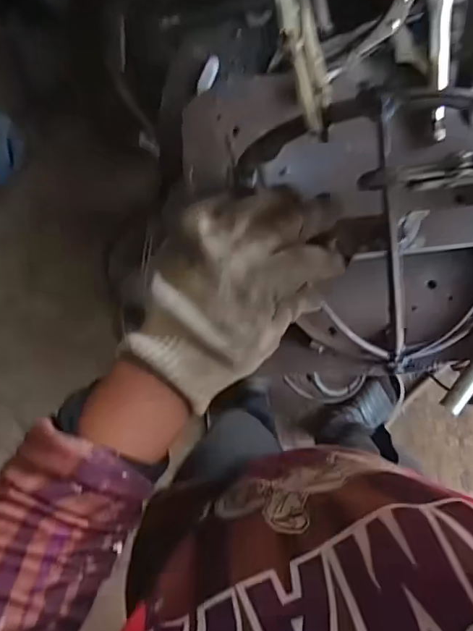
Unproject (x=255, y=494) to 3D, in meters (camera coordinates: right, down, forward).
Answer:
(0.014, 0.119, 0.321)

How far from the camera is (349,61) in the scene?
0.45m

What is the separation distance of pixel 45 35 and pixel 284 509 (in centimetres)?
163.7

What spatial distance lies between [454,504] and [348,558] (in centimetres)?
6.3

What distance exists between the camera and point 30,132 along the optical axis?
158.1cm

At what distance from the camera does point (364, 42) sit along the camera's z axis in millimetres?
440

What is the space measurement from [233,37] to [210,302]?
33.2 centimetres

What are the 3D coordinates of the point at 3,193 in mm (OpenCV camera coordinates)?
(-586, -309, 1371)

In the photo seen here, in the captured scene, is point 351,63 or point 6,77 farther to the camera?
point 6,77

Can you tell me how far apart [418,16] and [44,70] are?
1.41 m

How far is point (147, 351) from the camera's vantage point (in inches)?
12.20

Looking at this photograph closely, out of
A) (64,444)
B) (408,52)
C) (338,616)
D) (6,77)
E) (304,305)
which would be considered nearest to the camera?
(338,616)

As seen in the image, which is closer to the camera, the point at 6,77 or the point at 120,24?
the point at 120,24

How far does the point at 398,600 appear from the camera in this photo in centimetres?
21.6

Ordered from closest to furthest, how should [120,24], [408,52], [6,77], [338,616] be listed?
1. [338,616]
2. [408,52]
3. [120,24]
4. [6,77]

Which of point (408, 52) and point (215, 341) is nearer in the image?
point (215, 341)

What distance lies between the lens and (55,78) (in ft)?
5.16

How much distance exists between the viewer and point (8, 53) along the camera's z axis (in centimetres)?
149.9

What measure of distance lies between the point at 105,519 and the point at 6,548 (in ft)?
0.16

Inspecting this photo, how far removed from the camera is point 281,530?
0.28 metres

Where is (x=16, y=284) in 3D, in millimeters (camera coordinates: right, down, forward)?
(-608, -81, 1490)

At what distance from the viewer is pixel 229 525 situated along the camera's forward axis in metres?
0.30

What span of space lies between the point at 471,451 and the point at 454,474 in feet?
0.24
